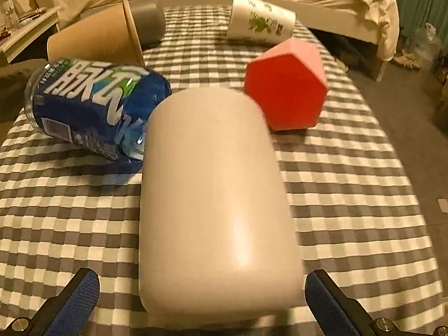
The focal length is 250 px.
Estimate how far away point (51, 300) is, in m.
0.079
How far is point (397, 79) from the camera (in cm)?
123.2
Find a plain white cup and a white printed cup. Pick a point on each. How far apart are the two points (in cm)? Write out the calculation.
Plain white cup: at (211, 206), depth ≈ 9.2 cm
White printed cup: at (261, 21), depth ≈ 24.4 cm
Gap across the image ≈ 22.8 cm
Depth gap = 24.4 - 9.2 = 15.2 cm
Straight-line distance = √(gap across the image² + depth gap²) = √(22.8² + 15.2²) = 27.4 cm
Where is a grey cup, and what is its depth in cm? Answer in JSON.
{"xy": [150, 21], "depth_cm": 25.1}
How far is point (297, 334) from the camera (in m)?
0.117
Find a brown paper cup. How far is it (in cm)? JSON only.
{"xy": [96, 37], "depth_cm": 17.9}
